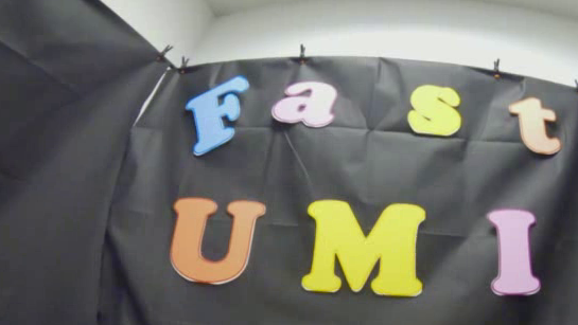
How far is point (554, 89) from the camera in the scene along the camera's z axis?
1.111 meters

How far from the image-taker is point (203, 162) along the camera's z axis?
4.091ft

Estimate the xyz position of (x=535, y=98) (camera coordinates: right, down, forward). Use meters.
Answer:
(0.932, -0.368, 1.107)

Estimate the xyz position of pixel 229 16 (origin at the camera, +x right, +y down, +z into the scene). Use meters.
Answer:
(-0.461, -1.110, 2.002)

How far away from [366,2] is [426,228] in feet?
5.244

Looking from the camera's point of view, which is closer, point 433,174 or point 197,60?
point 433,174

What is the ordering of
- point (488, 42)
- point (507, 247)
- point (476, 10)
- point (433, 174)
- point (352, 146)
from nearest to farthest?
1. point (507, 247)
2. point (433, 174)
3. point (352, 146)
4. point (488, 42)
5. point (476, 10)

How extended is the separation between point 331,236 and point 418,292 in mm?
330

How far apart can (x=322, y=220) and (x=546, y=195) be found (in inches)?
29.88

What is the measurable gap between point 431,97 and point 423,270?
0.737 meters

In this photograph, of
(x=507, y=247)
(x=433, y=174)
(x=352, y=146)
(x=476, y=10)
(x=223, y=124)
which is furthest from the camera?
(x=476, y=10)

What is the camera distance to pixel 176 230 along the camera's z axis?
1115 mm

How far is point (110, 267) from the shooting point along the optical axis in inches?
41.16

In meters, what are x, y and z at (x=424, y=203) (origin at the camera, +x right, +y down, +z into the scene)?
(0.425, 0.142, 1.010)

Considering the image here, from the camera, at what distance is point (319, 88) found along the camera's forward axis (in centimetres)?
130.6

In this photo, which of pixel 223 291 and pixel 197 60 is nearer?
pixel 223 291

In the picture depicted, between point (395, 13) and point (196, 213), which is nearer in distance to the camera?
point (196, 213)

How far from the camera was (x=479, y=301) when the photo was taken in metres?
0.801

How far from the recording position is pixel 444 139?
110.8cm

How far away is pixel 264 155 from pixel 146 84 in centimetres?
71.6

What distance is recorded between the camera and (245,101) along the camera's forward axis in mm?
1351

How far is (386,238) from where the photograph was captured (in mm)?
978

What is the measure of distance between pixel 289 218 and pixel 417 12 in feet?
4.957
